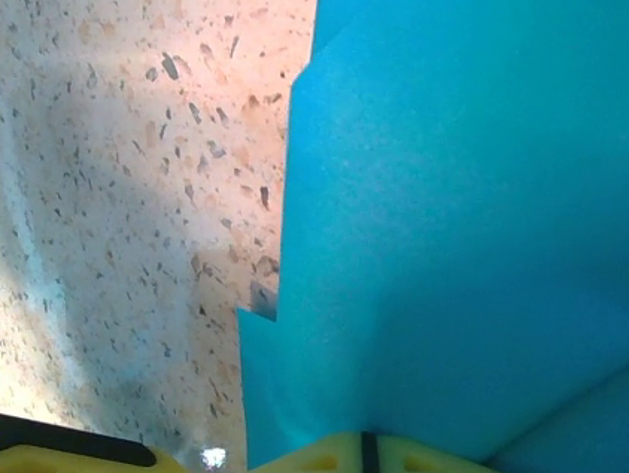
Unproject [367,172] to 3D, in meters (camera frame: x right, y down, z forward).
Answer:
(0.007, -0.008, 0.076)

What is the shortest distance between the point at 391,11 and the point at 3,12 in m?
0.111

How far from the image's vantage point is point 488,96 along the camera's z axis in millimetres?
61

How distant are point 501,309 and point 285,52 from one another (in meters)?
0.047

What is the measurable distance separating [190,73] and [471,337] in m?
0.064

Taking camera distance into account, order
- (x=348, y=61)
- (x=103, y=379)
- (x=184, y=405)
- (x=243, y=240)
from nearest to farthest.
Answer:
(x=348, y=61), (x=243, y=240), (x=184, y=405), (x=103, y=379)

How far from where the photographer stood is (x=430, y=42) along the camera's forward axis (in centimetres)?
6.4

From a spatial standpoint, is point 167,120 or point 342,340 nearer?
point 342,340

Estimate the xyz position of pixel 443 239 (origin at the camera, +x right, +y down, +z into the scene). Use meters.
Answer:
(0.016, 0.000, 0.071)

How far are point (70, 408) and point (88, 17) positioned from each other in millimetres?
115

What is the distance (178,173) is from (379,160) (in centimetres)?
4.9

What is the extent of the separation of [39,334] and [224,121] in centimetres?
11.7

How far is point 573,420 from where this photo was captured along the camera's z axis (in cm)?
6.6

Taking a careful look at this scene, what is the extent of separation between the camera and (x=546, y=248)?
6.1 cm

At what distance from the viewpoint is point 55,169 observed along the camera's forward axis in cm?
14.3

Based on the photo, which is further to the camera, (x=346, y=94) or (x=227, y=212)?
(x=227, y=212)

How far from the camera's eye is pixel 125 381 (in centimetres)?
14.8

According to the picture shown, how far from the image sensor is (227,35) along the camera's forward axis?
0.301 feet

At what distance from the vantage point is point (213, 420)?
0.125 meters

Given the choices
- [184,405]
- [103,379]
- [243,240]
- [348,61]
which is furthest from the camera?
[103,379]

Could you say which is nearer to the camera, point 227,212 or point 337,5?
point 337,5

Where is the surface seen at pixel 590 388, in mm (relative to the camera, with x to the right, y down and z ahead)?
(31, 17, 63)

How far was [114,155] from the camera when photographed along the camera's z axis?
0.124 meters
